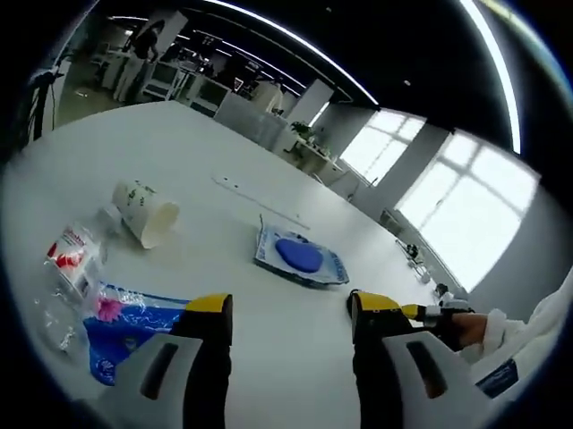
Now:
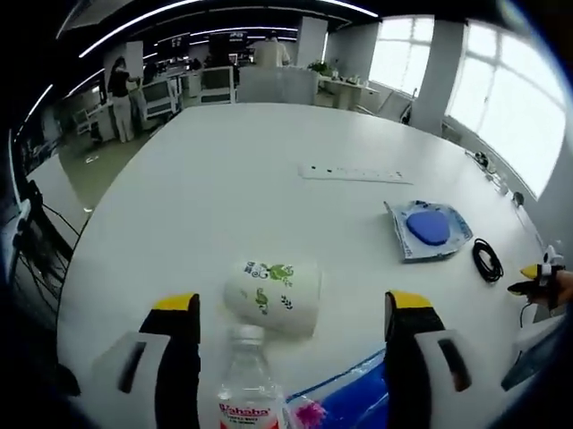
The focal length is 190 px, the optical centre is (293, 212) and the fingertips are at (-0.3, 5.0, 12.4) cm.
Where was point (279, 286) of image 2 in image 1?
[145, 192]
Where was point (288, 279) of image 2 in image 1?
[152, 193]
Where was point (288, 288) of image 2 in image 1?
[149, 195]
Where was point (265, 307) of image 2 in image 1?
[130, 200]
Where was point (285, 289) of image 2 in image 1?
[147, 194]
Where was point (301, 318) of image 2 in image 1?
[142, 214]
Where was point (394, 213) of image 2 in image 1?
[265, 228]
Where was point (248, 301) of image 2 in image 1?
[125, 194]
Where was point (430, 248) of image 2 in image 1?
[289, 267]
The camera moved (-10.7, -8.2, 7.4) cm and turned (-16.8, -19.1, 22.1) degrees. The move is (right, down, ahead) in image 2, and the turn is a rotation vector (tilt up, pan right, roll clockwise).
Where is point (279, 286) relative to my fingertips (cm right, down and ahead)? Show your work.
In image 1: (145, 192)
Lens distortion: too large to triangulate
Depth ~ 14.1 cm
Right of the camera ~ -1.0 cm
Down from the camera ~ 5.8 cm
Offset = (right, down, depth) - fingertips = (-1.0, 5.8, 14.1) - (-0.3, 5.0, 12.4) = (-0.7, 0.8, 1.7) cm
Is that point where the fingertips would close? no
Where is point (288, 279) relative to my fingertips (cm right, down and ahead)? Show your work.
In image 1: (152, 193)
Lens distortion: too large to triangulate
Depth ~ 14.5 cm
Right of the camera ~ -0.4 cm
Down from the camera ~ 5.4 cm
Offset = (right, down, depth) - fingertips = (-0.4, 5.4, 14.5) - (-0.3, 5.0, 12.4) = (-0.1, 0.4, 2.1) cm
Is that point where the fingertips would close? no
